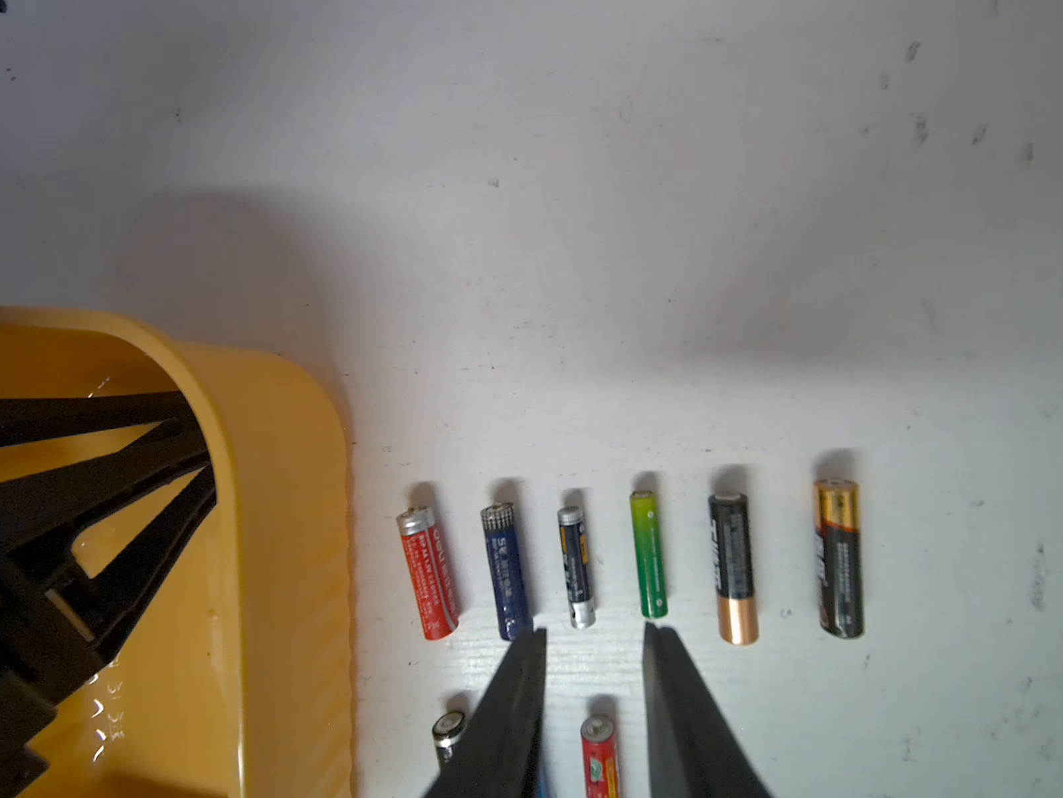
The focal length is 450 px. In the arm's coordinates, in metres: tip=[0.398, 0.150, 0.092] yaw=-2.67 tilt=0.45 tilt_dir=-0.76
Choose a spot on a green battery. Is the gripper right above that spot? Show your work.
Green battery: at (652, 591)
Where the gripper would land: (621, 529)
Error right in the image ≈ 0.012 m
Error up in the image ≈ -0.018 m
Image right, in the arm's axes = (cos(yaw), sin(yaw)) = (cos(-2.67), sin(-2.67)) = (-0.891, -0.454)
Image up, in the arm's axes = (-sin(yaw), cos(yaw)) = (0.454, -0.891)
Move = error right × image right + error up × image up = 0.012 × (-0.891, -0.454) + (-0.018) × (0.454, -0.891) = (-0.019, 0.011) m
Target = tip + move = (0.398, 0.150) + (-0.019, 0.011) = (0.379, 0.161) m
Length of the move = √((-0.019)² + 0.011²) = 0.022 m
Lined up (within 0.02 m)? 0.022 ≥ 0.02, so no
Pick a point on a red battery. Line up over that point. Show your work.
Red battery: at (422, 538)
Where the gripper would land: (621, 529)
Error right in the image ≈ -0.077 m
Error up in the image ≈ -0.005 m
Image right, in the arm's axes = (cos(yaw), sin(yaw)) = (cos(-2.67), sin(-2.67)) = (-0.891, -0.454)
Image up, in the arm's axes = (-sin(yaw), cos(yaw)) = (0.454, -0.891)
Move = error right × image right + error up × image up = -0.077 × (-0.891, -0.454) + (-0.005) × (0.454, -0.891) = (0.066, 0.039) m
Target = tip + move = (0.398, 0.150) + (0.066, 0.039) = (0.464, 0.189) m
Length of the move = √(0.066² + 0.039²) = 0.077 m
Lined up before moving (within 0.02 m)? 0.077 ≥ 0.02, so no
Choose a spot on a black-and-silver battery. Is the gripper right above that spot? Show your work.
Black-and-silver battery: at (573, 536)
Where the gripper would land: (621, 529)
Error right in the image ≈ -0.017 m
Error up in the image ≈ -0.001 m
Image right, in the arm's axes = (cos(yaw), sin(yaw)) = (cos(-2.67), sin(-2.67)) = (-0.891, -0.454)
Image up, in the arm's axes = (-sin(yaw), cos(yaw)) = (0.454, -0.891)
Move = error right × image right + error up × image up = -0.017 × (-0.891, -0.454) + (-0.001) × (0.454, -0.891) = (0.015, 0.009) m
Target = tip + move = (0.398, 0.150) + (0.015, 0.009) = (0.413, 0.159) m
Length of the move = √(0.015² + 0.009²) = 0.017 m
Lined up (within 0.02 m)? 0.017 < 0.02, so yes
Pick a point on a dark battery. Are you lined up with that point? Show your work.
Dark battery: at (838, 563)
Where the gripper would land: (621, 529)
Error right in the image ≈ 0.074 m
Error up in the image ≈ -0.003 m
Image right, in the arm's axes = (cos(yaw), sin(yaw)) = (cos(-2.67), sin(-2.67)) = (-0.891, -0.454)
Image up, in the arm's axes = (-sin(yaw), cos(yaw)) = (0.454, -0.891)
Move = error right × image right + error up × image up = 0.074 × (-0.891, -0.454) + (-0.003) × (0.454, -0.891) = (-0.067, -0.031) m
Target = tip + move = (0.398, 0.150) + (-0.067, -0.031) = (0.331, 0.119) m
Length of the move = √((-0.067)² + (-0.031)²) = 0.074 m
Lined up (within 0.02 m)? 0.074 ≥ 0.02, so no
